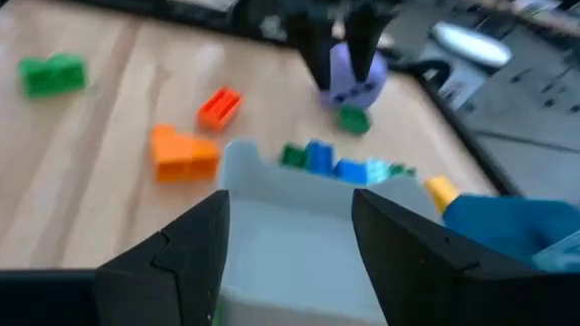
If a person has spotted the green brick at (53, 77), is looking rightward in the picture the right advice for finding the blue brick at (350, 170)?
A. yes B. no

A.

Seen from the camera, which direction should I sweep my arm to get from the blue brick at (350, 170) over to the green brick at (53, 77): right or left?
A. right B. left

B.

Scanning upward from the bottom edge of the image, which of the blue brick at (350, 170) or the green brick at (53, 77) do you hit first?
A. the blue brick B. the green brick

A.

